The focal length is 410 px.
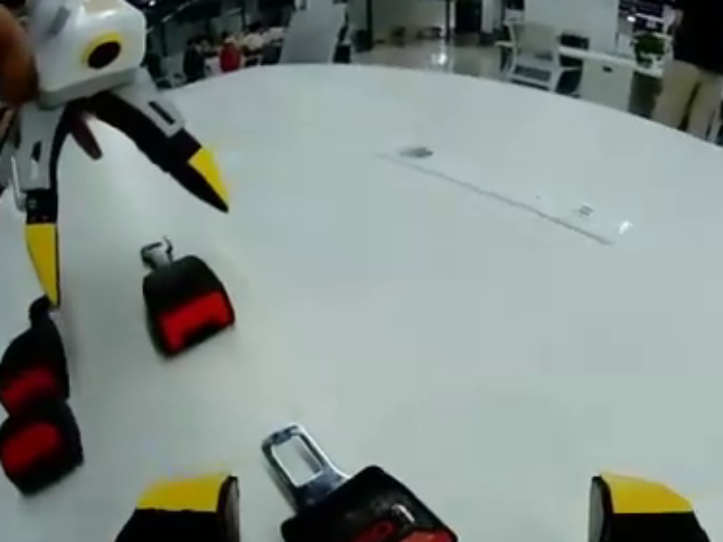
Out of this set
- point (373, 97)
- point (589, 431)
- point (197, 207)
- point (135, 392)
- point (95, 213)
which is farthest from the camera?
point (373, 97)

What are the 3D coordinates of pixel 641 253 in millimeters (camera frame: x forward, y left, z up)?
(274, -224, 19)

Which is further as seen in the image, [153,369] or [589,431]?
[153,369]

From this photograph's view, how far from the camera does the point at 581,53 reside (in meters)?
2.389

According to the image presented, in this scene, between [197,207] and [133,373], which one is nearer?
[133,373]

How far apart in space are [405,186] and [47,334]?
0.337 m

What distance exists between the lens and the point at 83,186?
57.9 cm

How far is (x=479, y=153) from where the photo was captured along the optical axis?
0.472m

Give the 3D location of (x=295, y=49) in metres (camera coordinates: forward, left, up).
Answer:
(1.667, 0.316, 1.019)

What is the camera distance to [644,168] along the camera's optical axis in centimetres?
44.0

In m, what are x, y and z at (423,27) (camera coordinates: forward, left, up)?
(5.742, -0.900, 3.962)

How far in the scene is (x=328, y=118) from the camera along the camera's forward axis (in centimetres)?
66.9

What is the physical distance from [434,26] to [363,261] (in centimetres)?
676.1

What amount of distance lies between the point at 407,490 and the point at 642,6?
261.27 inches

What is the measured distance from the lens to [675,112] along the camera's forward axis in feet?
6.063

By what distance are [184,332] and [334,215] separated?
0.177 m

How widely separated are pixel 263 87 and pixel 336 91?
33.2 centimetres

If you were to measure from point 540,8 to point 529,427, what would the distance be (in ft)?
18.531

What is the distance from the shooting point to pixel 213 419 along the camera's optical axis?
0.187m

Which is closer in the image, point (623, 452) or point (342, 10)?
point (623, 452)

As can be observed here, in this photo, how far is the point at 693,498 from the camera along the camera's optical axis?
0.115 metres

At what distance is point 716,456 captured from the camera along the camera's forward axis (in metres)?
0.128

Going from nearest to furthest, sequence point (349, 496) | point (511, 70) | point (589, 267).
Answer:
1. point (349, 496)
2. point (589, 267)
3. point (511, 70)
